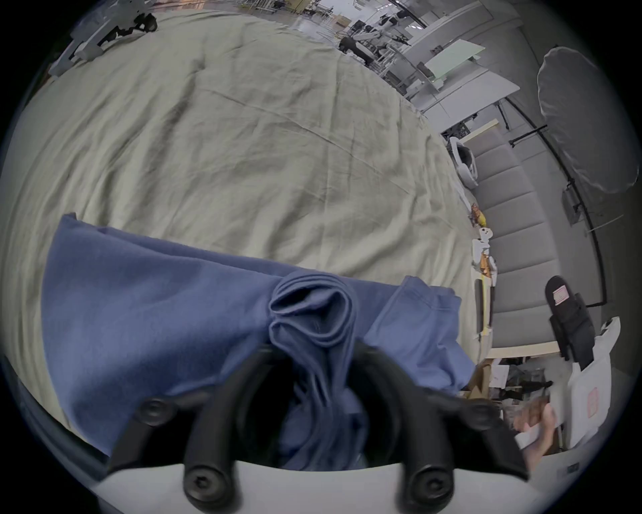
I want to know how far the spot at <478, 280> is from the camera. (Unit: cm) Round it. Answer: Roughly 44 centimeters.
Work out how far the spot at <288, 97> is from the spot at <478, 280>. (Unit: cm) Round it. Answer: ~63 centimeters
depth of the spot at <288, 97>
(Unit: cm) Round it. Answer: Somewhere near 19 centimeters.
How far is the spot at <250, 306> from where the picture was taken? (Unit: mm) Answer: 105 millimeters.
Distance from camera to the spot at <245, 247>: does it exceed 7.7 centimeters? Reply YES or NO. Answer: YES
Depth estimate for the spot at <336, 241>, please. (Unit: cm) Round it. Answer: Looks like 17 centimeters.
